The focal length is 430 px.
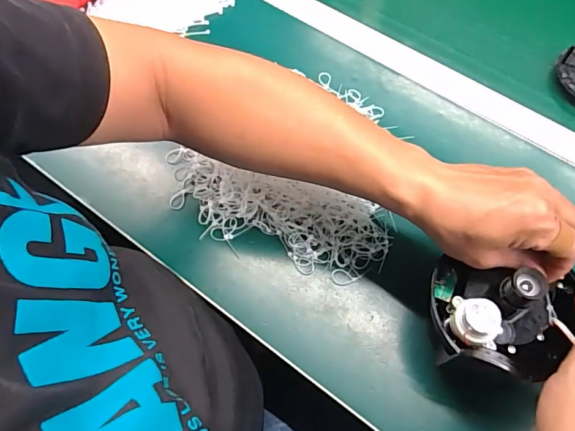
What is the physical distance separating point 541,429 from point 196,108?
30.8 cm

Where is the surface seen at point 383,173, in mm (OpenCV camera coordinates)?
(69, -30, 310)

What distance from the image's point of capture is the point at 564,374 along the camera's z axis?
10.02 inches

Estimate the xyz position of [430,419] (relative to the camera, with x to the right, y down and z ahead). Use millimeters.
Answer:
(121, 173, 359)

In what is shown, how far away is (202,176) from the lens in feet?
1.502

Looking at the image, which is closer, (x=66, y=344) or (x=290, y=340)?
(x=66, y=344)

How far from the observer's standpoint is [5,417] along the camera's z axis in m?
0.176

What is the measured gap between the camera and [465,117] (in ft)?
1.656

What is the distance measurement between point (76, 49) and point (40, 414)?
7.91 inches

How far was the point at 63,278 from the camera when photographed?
25.2cm

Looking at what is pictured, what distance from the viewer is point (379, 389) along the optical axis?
374 millimetres

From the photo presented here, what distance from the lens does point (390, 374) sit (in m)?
0.377

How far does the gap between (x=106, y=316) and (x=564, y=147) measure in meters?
0.487

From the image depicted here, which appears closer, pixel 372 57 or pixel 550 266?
pixel 550 266

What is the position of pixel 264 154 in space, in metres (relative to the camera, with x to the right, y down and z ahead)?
(-0.017, -0.046, 0.331)

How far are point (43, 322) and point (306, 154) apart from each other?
192mm

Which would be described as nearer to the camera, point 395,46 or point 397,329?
point 397,329

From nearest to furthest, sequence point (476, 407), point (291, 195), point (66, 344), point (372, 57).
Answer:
1. point (66, 344)
2. point (476, 407)
3. point (291, 195)
4. point (372, 57)

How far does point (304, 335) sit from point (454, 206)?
0.606ft

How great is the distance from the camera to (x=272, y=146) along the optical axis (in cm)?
32.5

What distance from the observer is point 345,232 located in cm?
42.4

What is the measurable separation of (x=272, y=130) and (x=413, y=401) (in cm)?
25.7

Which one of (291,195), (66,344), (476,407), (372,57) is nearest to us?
(66,344)
